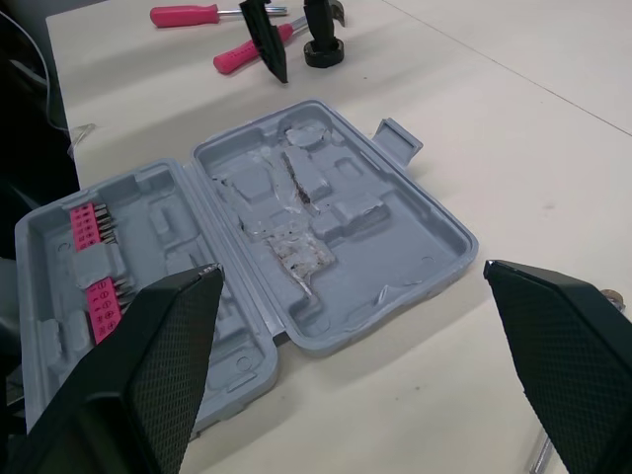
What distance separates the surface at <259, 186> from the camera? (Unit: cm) It's 28.9 centimeters away.
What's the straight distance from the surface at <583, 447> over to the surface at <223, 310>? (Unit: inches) Best guess: 7.1 inches.
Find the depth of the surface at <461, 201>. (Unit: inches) I'd estimate 10.6 inches.
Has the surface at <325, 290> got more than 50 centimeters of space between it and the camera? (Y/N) N
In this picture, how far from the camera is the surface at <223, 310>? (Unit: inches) Approximately 8.6 inches.
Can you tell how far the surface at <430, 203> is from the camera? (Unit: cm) Maybe 24.7 centimeters.
